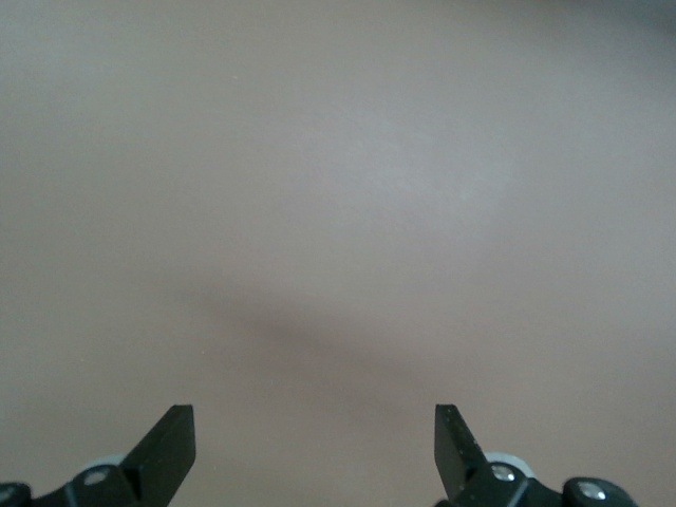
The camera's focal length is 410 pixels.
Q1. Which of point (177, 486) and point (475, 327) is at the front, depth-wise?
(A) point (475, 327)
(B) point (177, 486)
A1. (B)

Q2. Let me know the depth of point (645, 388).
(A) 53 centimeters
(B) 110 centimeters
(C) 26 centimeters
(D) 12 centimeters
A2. (A)

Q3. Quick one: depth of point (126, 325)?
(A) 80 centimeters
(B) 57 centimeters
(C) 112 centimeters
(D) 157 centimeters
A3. (B)

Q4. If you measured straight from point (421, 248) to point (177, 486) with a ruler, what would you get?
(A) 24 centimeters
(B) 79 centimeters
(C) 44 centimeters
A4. (C)

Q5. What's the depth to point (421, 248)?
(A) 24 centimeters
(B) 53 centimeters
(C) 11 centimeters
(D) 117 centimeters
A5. (B)

